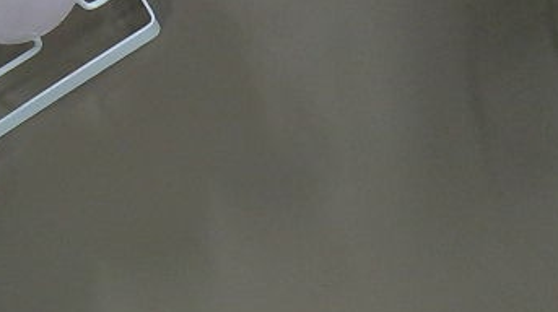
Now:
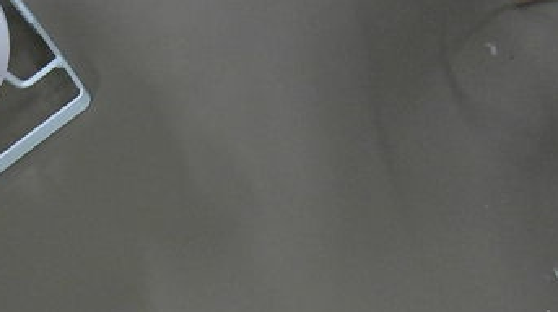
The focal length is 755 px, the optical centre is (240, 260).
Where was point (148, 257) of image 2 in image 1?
[210, 204]
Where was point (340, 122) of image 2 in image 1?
[430, 77]
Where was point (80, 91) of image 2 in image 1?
[151, 18]
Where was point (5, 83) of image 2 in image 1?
[75, 4]
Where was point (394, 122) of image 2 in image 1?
[489, 82]
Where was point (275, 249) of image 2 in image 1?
[347, 208]
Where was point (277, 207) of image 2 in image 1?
[353, 163]
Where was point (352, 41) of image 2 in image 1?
out of view
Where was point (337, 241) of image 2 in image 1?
[414, 206]
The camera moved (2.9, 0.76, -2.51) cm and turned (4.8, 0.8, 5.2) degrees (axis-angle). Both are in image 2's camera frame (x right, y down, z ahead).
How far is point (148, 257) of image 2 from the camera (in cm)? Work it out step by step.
Same point in image 1: (210, 204)
Lens distortion: small
Without the rotation = (210, 204) rotated by (-4.8, -0.8, -5.2) degrees = (197, 271)
Shift in x = 197 − 148 = 49 px
Pixels from centre = 197 − 240 = -43 px
Depth = (focal length × move right − pixels from centre × move ahead) ÷ shift = (755 × 2.9 − (-43) × (-2.51)) ÷ 49 = (2189.5 − 107.93) ÷ 49 = 2081.57 ÷ 49 = 42.5 cm
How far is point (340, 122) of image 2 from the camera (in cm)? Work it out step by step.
Same point in image 1: (430, 77)
Lens distortion: small
Without the rotation = (430, 77) rotated by (-4.8, -0.8, -5.2) degrees = (401, 128)
Shift in x = 401 − 340 = 61 px
Pixels from centre = 401 − 240 = 161 px
Depth = (focal length × move right − pixels from centre × move ahead) ÷ shift = (755 × 2.9 − 161 × (-2.51)) ÷ 61 = (2189.5 − (-404.11)) ÷ 61 = 2593.61 ÷ 61 = 42.5 cm
